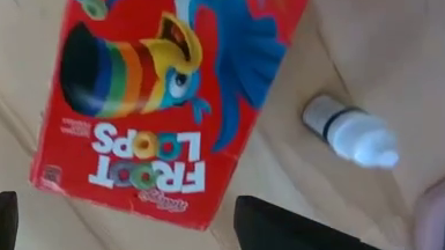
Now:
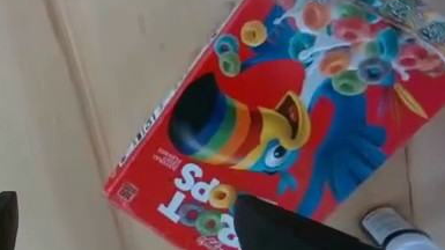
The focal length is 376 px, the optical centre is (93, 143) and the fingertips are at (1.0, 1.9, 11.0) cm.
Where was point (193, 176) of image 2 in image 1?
[108, 135]
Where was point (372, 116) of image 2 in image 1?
[255, 8]
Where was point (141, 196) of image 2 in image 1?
[67, 173]
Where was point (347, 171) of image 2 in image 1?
[253, 75]
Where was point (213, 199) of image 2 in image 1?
[138, 151]
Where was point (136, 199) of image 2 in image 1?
[64, 179]
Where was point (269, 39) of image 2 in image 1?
out of view
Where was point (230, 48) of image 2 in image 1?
out of view
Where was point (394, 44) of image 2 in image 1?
out of view
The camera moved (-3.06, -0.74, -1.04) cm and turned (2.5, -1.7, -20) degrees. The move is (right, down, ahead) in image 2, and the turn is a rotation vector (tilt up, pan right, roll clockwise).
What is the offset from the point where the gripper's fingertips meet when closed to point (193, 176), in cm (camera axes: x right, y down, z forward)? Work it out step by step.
Same point in image 1: (108, 135)
Lens distortion: small
Without the rotation = (108, 135) rotated by (-2.5, 1.7, 20) degrees = (118, 159)
Shift in x = 118 - 193 = -75 px
Pixels from centre = 118 - 93 = 25 px
Depth = (focal length * move right - pixels from centre * move ahead) / shift = (376 * (-3.06) - 25 * (-1.04)) / (-75) = (-1150.56 - (-26)) / (-75) = -1124.56 / (-75) = 15.0 cm
Right of the camera = (x - centre x) * depth / focal length = (193 - 93) * 15.0 / 376 = 4.0 cm
Down from the camera = (y - centre y) * depth / focal length = (176 - 143) * 15.0 / 376 = 1.3 cm
From the fingertips = (right, down, depth) - fingertips = (4.0, 1.3, 15.0) - (1.0, 1.9, 11.0) = (3.0, -0.6, 4.0) cm
Between the fingers? no
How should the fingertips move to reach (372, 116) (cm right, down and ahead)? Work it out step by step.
Same point in image 1: (255, 8)
Lens distortion: small
Without the rotation = (255, 8) rotated by (-2.5, 1.7, 20) degrees = (300, 89)
Shift in x = 300 - 372 = -72 px
Pixels from centre = 300 - 93 = 207 px
Depth = (focal length * move right - pixels from centre * move ahead) / shift = (376 * (-3.06) - 207 * (-1.04)) / (-72) = (-1150.56 - (-215.28)) / (-72) = -935.28 / (-72) = 13.0 cm
Right of the camera: about 9.8 cm
Down from the camera: about -1.0 cm
From the fingertips = (right, down, depth) - fingertips = (9.8, -1.0, 13.0) - (1.0, 1.9, 11.0) = (8.8, -2.9, 2.0) cm
Between the fingers? no
